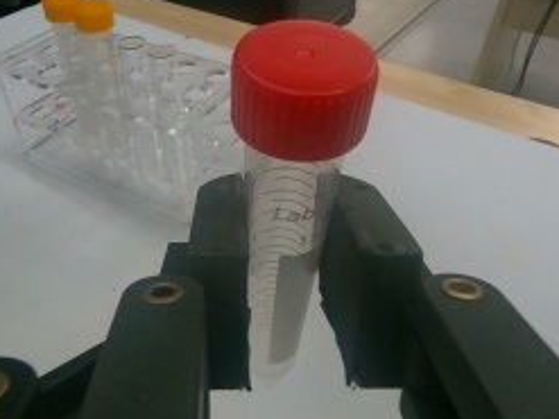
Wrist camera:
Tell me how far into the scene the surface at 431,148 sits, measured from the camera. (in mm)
384mm
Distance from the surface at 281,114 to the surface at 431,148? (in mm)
341mm
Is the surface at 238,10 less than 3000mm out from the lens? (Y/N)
Y
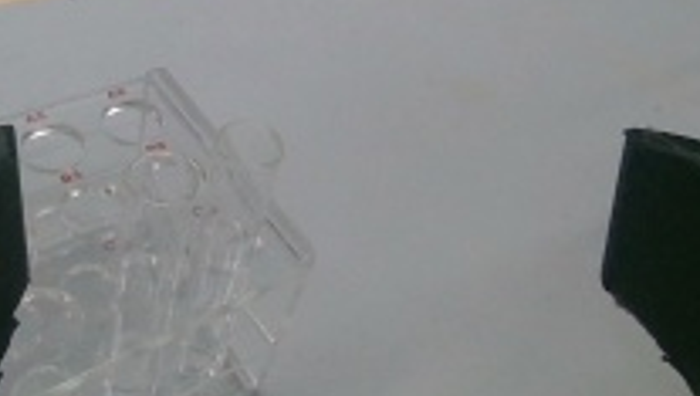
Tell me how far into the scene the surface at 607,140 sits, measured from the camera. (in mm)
376mm
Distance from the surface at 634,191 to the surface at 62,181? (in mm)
135mm
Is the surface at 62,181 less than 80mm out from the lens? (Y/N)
N
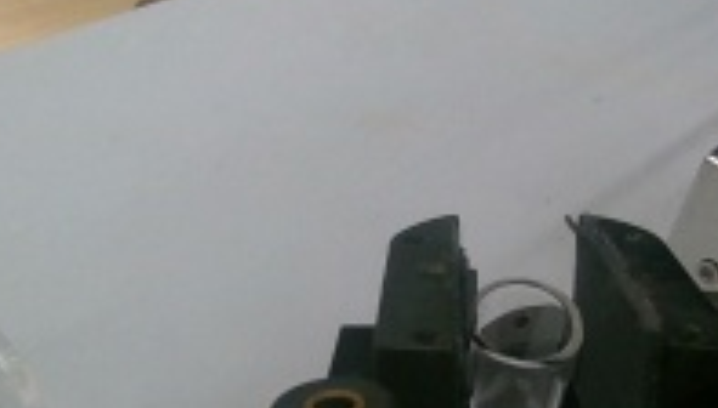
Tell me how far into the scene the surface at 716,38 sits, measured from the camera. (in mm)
416mm
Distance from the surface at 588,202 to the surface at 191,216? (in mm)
154mm
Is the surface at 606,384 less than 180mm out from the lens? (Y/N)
Y
